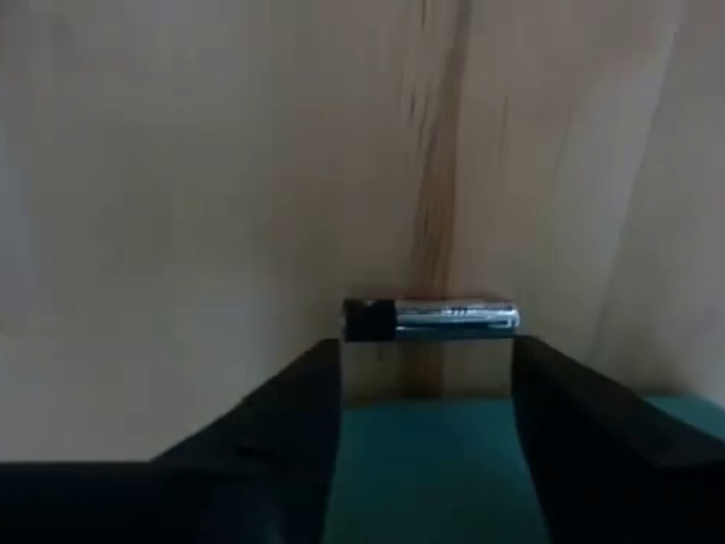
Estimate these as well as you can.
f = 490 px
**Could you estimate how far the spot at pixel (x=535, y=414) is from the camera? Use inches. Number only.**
3.4

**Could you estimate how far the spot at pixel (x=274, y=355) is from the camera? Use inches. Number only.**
5.0

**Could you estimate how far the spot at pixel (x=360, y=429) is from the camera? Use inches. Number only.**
4.8

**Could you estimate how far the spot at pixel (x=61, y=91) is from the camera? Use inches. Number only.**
3.8

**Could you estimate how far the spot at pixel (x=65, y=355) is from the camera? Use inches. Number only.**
4.8

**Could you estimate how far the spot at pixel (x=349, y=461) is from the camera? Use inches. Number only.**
4.3

